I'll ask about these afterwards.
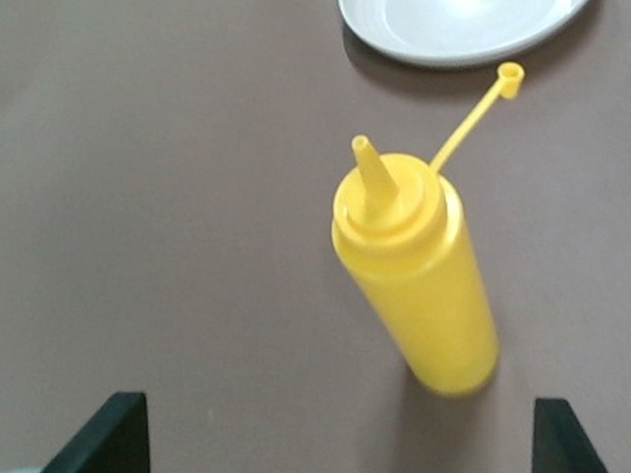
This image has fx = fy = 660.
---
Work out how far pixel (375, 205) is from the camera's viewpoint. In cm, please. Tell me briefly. Pixel (375, 205) has a depth from the camera of 21.6 cm.
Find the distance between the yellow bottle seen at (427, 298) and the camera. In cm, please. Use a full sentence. As far as I can tell, the yellow bottle seen at (427, 298) is 23.8 cm from the camera.
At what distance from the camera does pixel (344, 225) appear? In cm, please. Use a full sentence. Relative to the camera, pixel (344, 225) sits at a depth of 22.5 cm.
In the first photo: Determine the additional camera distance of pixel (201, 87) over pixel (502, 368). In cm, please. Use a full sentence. The offset in depth of pixel (201, 87) relative to pixel (502, 368) is 19.6 cm.
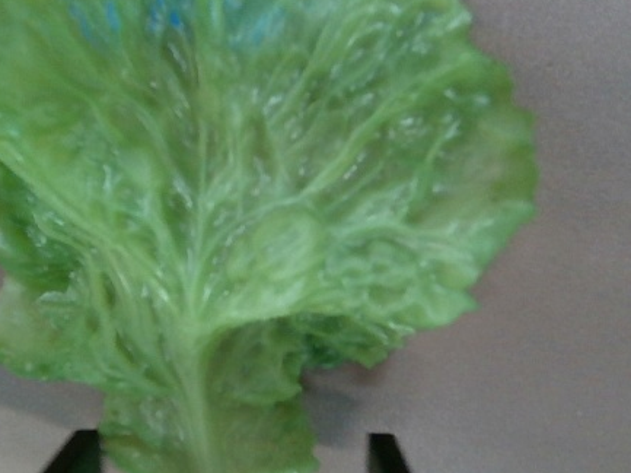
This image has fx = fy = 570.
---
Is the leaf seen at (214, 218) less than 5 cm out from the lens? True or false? False
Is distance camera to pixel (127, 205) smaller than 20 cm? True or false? True
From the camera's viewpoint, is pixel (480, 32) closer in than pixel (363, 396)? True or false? True
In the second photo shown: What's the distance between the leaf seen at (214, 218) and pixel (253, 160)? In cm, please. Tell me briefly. The leaf seen at (214, 218) and pixel (253, 160) are 1.3 cm apart.
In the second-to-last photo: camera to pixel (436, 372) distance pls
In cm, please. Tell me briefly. The camera sees pixel (436, 372) at a depth of 30.7 cm.
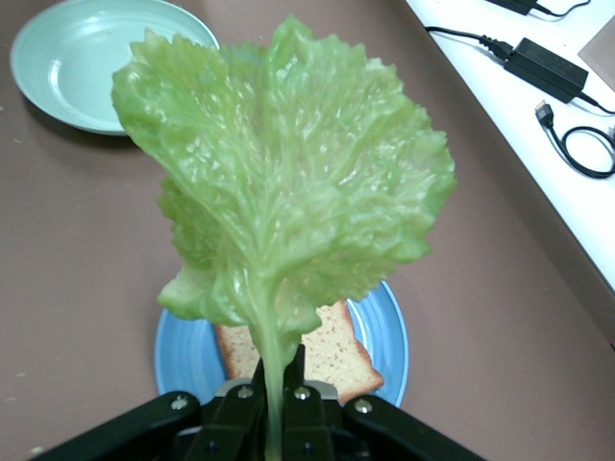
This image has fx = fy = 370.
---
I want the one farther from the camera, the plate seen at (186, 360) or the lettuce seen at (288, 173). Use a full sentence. Comparing the plate seen at (186, 360) with the lettuce seen at (288, 173), the object at greater depth is the plate.
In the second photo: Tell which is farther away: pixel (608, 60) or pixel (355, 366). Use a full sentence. Checking pixel (608, 60) against pixel (355, 366), the farther from the camera turns out to be pixel (355, 366).
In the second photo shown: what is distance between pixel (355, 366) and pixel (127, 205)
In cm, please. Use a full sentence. Measured in 3D, the distance from pixel (355, 366) to pixel (127, 205) is 7.8 cm.
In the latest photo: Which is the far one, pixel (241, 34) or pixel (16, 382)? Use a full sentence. Measured from the camera, the farther of pixel (241, 34) and pixel (16, 382) is pixel (241, 34).
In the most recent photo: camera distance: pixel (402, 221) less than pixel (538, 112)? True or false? True
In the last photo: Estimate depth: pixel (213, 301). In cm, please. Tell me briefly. Pixel (213, 301) is at a depth of 12.9 cm.
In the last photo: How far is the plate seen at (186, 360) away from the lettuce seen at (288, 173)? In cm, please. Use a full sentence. The plate seen at (186, 360) and the lettuce seen at (288, 173) are 22.7 cm apart.
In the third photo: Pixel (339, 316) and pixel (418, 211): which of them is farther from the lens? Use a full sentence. Comparing how far pixel (339, 316) and pixel (418, 211) are from the camera, the farther is pixel (339, 316).
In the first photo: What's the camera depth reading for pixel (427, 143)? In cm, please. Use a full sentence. From where the picture was taken, pixel (427, 143) is about 42.5 cm away.
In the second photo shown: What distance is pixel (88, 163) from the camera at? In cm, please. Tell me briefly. The depth at pixel (88, 163) is 9.7 cm.
